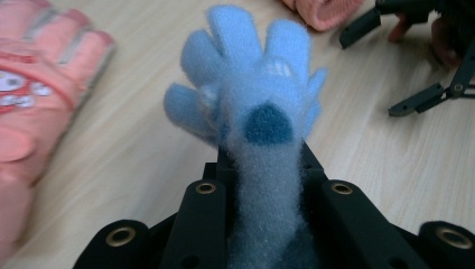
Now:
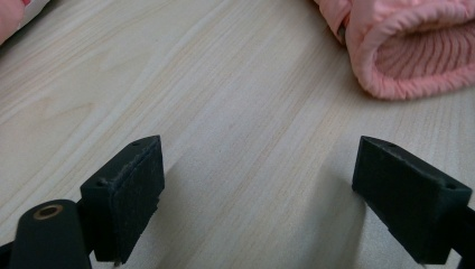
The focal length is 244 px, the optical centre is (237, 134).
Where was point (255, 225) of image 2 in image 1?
out of view
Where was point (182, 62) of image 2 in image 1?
[190, 156]
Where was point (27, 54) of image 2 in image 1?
[71, 148]
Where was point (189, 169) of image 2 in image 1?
hidden
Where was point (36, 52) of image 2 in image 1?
[78, 145]
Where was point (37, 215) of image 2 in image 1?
on the gripper
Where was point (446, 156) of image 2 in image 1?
hidden
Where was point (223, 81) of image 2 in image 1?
hidden
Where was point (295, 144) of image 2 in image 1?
hidden
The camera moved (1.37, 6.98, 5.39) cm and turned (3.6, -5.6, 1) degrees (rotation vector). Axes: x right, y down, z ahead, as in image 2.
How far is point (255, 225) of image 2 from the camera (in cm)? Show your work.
Match in image 1: out of view, so can't triangulate
Depth: about 9.5 cm
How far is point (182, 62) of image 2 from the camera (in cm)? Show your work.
Match in image 1: (190, 156)
Lens distortion: small
Corrected for the turn = (190, 156) rotated by (-3.6, 5.6, -1) degrees = (215, 172)
Disparity in y = 172 - 62 = 110 px
Pixels from centre = 172 - 134 = 38 px
Depth = (focal length * move down - pixels from centre * move ahead) / disparity = (244 * 6.98 - 38 * 5.39) / 110 = (1703.12 - 204.82) / 110 = 1498.3 / 110 = 13.6 cm
